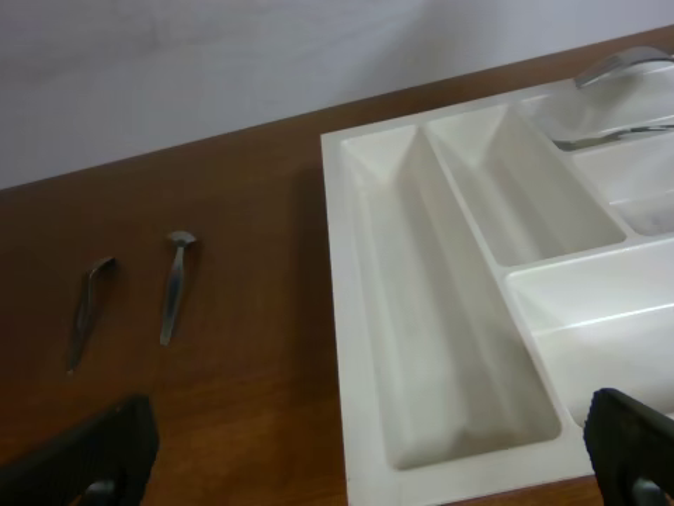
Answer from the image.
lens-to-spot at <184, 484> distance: 25.5 cm
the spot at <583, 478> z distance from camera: 20.1 cm
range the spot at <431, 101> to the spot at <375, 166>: 17.6 cm
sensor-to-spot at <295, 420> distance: 26.6 cm
